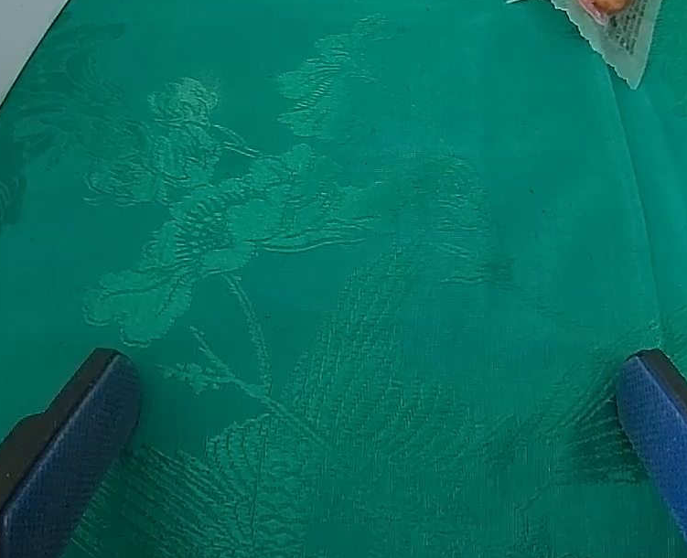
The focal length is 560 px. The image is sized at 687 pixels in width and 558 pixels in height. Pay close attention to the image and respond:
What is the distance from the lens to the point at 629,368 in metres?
0.104

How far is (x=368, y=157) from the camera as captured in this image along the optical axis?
14.4 centimetres

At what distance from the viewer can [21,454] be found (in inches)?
3.06

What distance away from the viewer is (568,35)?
0.164 metres

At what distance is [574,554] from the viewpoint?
0.095 meters

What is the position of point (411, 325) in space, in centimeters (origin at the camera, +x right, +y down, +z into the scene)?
(1.5, 1.0, 12.1)

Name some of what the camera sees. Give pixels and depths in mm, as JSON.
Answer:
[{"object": "green cloth", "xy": [368, 160], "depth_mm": 143}]

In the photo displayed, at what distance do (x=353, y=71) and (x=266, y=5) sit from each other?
48 mm

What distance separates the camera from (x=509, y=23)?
6.61 inches

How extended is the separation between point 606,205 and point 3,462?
5.60 inches

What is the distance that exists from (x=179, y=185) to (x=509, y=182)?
8.6 centimetres

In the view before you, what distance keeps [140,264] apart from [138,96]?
0.061m

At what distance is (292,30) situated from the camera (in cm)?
17.0

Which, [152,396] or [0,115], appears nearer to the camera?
[152,396]

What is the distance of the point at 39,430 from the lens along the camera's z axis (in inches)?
3.32

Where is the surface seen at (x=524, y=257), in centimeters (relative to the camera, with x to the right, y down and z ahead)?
(4.2, -0.4, 12.7)

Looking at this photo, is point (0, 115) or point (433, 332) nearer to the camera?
point (433, 332)

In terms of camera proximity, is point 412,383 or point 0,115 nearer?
point 412,383
